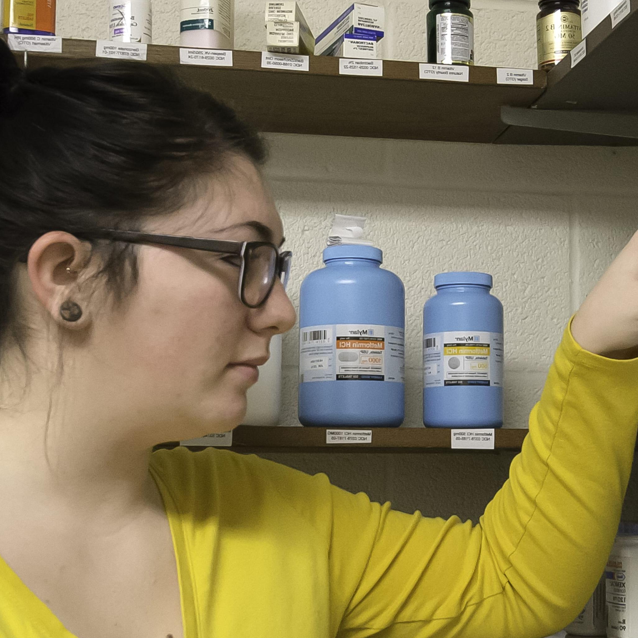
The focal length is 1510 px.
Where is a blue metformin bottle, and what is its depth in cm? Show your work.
Position in the image: (350, 342)
Edges: (350, 426), (352, 244)
Size in pixels = sqrt((352 - 350)^2 + (426 - 244)^2) = 182 px
True size: about 16.7 cm
Depth = focal length * true size / size in pixels = 1510 * 16.7 / 182 = 138.6 cm
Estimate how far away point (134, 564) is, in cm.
104.2
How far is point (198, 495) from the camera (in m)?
1.120
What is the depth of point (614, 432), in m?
1.168
